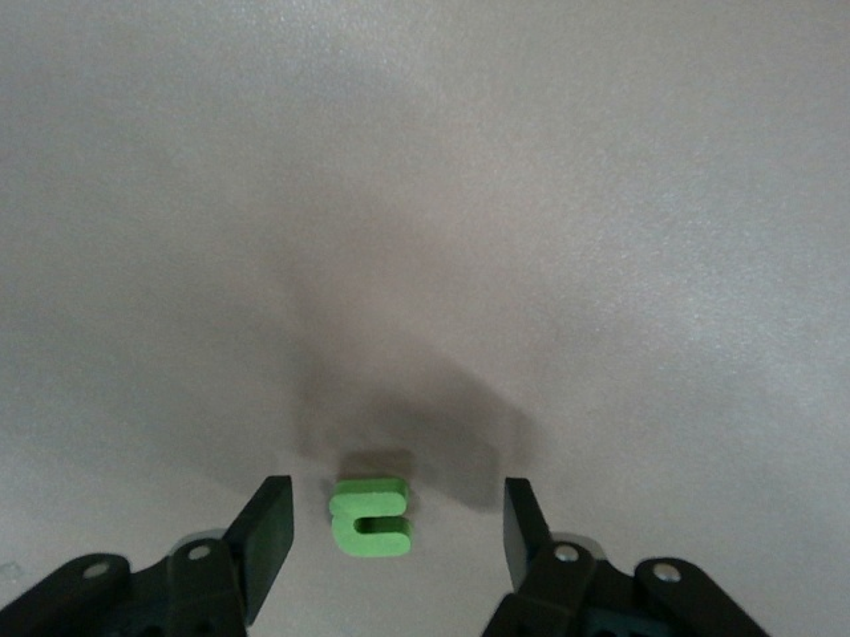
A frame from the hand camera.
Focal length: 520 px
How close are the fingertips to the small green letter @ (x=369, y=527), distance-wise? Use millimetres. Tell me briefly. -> The small green letter @ (x=369, y=527) sits 9 mm from the gripper's fingertips.
